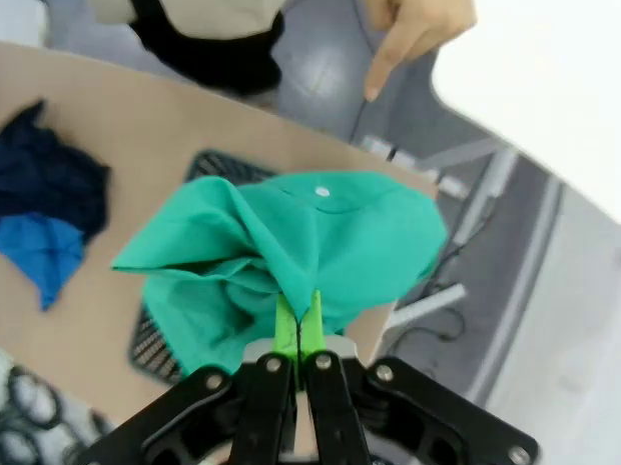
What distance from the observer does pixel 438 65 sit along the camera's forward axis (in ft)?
1.85

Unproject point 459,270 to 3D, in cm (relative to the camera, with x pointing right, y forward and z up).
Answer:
(65.8, 151.9, -16.7)

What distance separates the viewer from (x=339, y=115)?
1.45 m

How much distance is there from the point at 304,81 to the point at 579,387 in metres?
1.61

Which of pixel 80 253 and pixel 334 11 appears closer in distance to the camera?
pixel 80 253

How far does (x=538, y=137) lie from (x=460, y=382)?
52.48 inches

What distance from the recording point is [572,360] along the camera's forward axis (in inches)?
42.23

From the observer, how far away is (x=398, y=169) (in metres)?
0.56

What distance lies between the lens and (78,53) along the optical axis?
1327mm

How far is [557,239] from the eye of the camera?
1438mm

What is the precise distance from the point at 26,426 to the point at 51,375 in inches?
14.71

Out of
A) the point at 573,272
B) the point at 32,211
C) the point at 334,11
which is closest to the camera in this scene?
the point at 32,211

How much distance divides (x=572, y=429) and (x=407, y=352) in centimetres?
80.5

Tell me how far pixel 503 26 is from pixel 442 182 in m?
0.93

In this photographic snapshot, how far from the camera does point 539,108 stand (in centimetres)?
58.6

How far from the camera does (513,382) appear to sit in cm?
135.6

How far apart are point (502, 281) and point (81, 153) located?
1677mm

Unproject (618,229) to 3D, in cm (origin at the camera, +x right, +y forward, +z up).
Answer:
(120.5, 106.0, 1.8)

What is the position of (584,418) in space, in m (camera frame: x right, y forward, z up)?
(0.950, 0.879, -0.640)

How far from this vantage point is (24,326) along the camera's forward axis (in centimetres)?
51.5

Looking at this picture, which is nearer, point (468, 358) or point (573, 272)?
point (573, 272)

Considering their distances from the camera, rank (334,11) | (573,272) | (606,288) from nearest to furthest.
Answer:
(606,288) < (573,272) < (334,11)

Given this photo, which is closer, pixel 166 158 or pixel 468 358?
pixel 166 158
